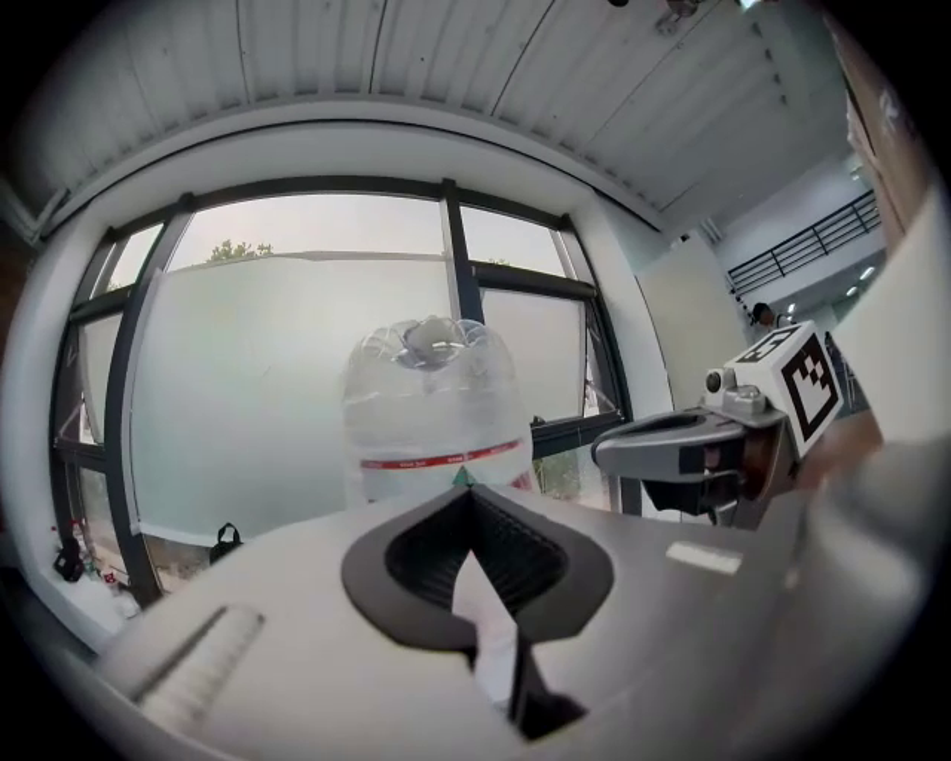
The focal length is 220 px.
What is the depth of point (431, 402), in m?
0.219
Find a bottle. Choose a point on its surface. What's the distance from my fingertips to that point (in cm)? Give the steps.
Where the fingertips would meet: at (488, 481), depth ~ 11.0 cm
Bottle: at (430, 416), depth ~ 21.4 cm
Ahead = object depth - fingertip depth = 21.4 - 11.0 = 10.4 cm
Right of the fingertips ~ -4.9 cm
Down from the fingertips ~ -1.6 cm
Total distance = sqrt(ahead**2 + right**2 + down**2) = sqrt(10.4**2 + (-4.9)**2 + (-1.6)**2) = 11.6 cm
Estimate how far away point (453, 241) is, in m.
1.006
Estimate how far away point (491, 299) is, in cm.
111.5
